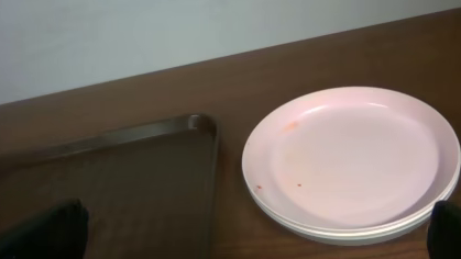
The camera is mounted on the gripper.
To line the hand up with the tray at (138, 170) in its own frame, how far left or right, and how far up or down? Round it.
Left: 14 cm, down: 19 cm

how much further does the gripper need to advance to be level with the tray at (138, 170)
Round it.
About 26 cm

